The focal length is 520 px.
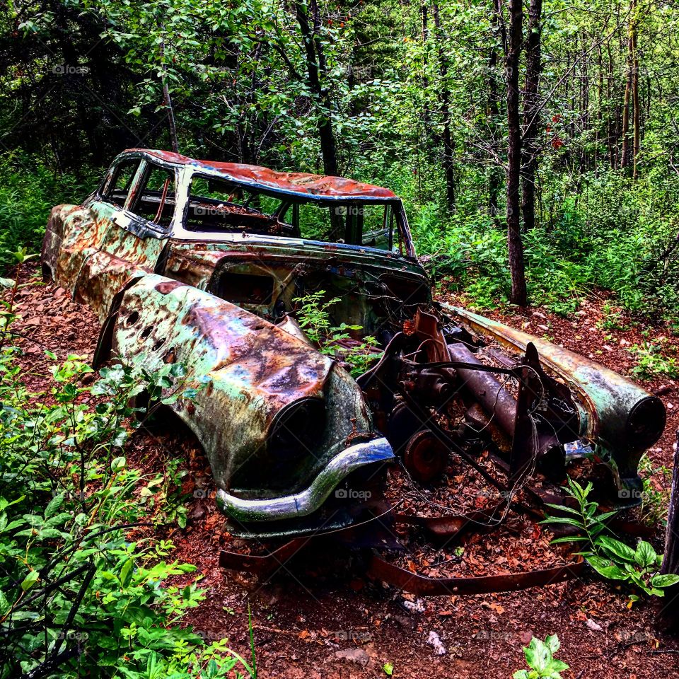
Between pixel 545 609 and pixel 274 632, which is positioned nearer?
pixel 274 632

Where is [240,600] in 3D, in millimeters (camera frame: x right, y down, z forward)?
(-460, 1210, 2395)

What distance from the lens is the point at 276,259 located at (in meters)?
3.71

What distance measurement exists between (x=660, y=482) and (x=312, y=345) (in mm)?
3263

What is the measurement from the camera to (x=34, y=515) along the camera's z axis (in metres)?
1.86

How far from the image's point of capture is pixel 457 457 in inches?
143

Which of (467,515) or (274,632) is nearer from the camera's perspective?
(274,632)

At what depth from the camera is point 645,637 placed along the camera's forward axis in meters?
2.69

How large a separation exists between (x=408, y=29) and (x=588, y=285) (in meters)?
20.4

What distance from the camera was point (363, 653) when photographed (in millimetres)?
2289

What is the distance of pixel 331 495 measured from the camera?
7.77 feet

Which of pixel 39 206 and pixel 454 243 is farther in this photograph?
pixel 454 243

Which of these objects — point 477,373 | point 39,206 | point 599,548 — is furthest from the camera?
point 39,206

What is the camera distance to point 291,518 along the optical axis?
2271 millimetres

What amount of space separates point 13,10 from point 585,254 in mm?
10213

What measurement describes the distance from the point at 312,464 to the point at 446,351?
164cm

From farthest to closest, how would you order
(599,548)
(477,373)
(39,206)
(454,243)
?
1. (454,243)
2. (39,206)
3. (477,373)
4. (599,548)

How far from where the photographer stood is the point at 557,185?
35.7ft

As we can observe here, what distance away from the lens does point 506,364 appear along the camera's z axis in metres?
3.88

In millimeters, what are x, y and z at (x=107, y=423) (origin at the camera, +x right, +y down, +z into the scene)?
(-1078, 389, 2400)

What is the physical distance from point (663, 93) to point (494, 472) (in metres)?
20.0

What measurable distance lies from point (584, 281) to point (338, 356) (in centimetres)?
627

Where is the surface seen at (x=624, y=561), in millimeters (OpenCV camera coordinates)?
(1653, 1289, 2996)
